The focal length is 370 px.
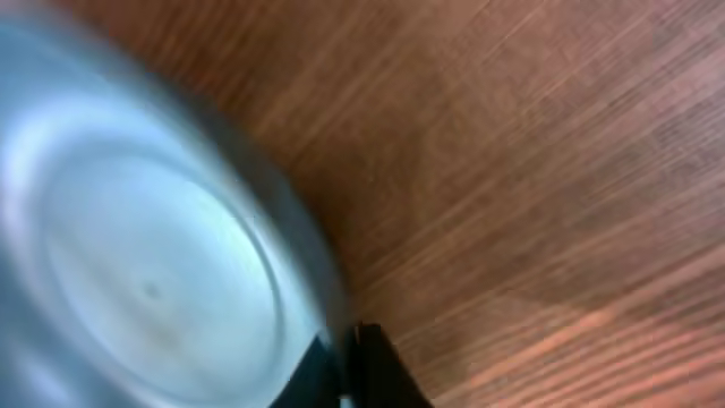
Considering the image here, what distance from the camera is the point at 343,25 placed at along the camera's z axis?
0.318 ft

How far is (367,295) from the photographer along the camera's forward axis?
0.122 metres

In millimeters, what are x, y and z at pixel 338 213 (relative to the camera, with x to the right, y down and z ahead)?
(-7, 3, 115)

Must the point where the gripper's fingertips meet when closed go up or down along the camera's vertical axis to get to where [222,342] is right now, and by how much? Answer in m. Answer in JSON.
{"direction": "down", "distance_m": 0.019}

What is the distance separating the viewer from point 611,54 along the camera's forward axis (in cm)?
8.3

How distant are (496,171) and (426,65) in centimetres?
3.4

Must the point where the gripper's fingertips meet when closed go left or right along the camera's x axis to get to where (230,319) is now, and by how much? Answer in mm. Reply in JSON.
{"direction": "left", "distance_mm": 48}

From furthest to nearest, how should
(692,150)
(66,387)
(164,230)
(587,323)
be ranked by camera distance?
(66,387), (164,230), (587,323), (692,150)

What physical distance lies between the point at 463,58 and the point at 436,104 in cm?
1.3

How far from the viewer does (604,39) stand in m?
0.082

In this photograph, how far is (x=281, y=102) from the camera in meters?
0.109

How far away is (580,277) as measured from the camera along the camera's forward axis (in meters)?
0.101

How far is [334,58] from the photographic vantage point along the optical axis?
10.1cm

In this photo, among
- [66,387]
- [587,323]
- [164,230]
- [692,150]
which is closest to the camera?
[692,150]

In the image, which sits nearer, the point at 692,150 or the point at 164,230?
the point at 692,150

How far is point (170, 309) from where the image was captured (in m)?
0.144

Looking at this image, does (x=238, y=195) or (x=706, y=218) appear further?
(x=238, y=195)

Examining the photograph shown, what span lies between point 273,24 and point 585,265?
108mm

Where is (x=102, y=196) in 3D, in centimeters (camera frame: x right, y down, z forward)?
(-9.6, -0.2, 13.6)

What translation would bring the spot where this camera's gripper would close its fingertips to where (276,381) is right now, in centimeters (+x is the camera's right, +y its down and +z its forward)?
(-3.1, 3.3, 4.5)

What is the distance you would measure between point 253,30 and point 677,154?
0.113 meters

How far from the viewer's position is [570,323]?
106 mm

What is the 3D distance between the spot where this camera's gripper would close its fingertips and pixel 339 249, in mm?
32

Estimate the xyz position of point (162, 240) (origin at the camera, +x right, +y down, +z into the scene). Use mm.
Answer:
(-72, 14, 134)

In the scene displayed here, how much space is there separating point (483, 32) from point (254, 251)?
0.306ft

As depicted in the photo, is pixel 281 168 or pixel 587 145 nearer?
pixel 587 145

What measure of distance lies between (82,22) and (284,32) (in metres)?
0.074
